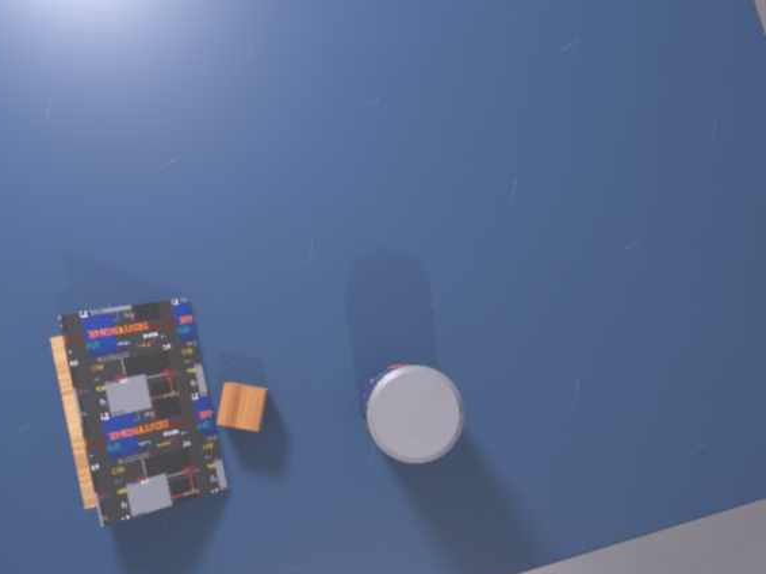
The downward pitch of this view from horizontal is 84°.
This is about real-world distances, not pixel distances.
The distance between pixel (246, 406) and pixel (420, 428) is 15.4 cm.
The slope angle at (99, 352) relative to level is 38°.
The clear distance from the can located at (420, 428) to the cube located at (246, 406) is 7.6 cm.
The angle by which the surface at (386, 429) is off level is 0°.
